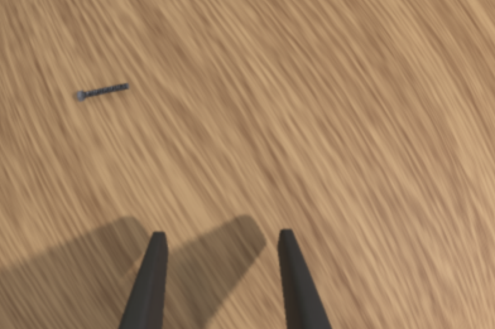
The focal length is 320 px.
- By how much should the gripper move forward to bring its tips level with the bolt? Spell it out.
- five centimetres
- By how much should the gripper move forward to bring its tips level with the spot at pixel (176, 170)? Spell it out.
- three centimetres
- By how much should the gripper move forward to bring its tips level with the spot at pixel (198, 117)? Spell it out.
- four centimetres
